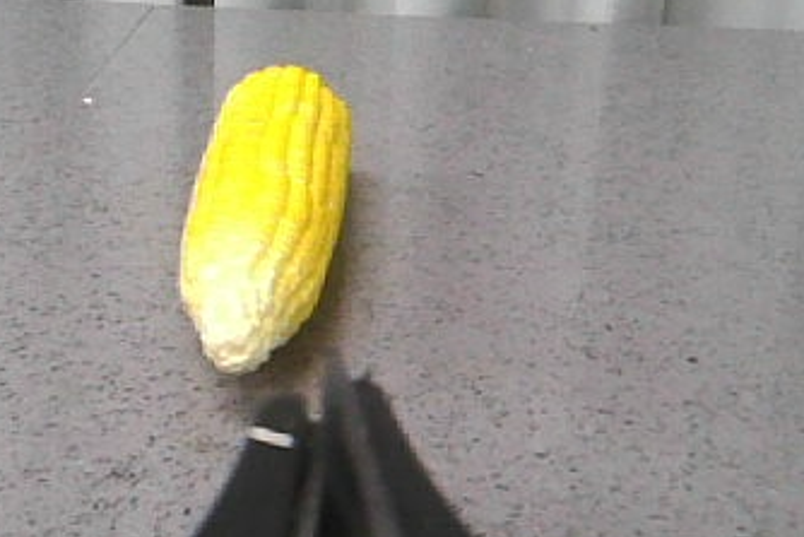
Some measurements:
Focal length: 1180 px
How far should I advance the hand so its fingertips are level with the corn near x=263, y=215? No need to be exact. Approximately 0.21 metres.
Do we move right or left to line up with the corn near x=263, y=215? Left.
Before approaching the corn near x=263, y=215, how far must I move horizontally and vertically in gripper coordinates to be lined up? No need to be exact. 0.02 metres left / 0.06 metres down.
